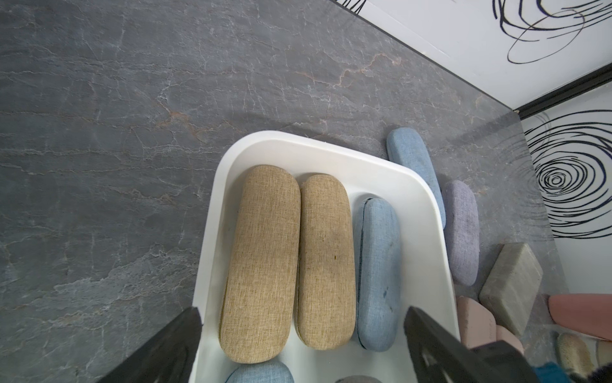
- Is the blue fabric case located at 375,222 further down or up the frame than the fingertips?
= up
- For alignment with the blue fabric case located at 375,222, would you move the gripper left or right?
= right
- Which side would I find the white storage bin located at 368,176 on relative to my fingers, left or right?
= right
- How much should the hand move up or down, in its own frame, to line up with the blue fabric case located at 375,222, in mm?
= down 54
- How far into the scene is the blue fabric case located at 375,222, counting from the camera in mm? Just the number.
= 251
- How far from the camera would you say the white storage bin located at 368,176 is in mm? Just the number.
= 245
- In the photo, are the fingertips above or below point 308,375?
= above
